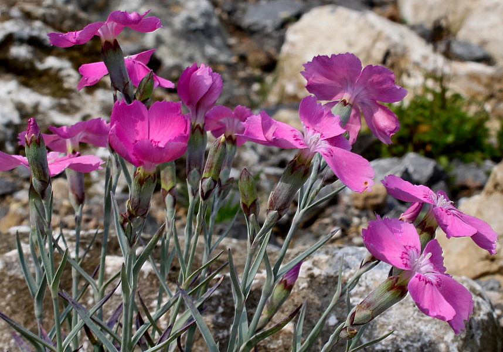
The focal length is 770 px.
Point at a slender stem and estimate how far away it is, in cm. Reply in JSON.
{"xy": [105, 236], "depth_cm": 22.2}
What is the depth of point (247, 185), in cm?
19.4
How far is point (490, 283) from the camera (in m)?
0.31
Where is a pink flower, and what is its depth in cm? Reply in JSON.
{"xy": [314, 142], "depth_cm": 19.2}
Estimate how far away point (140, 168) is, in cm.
18.8
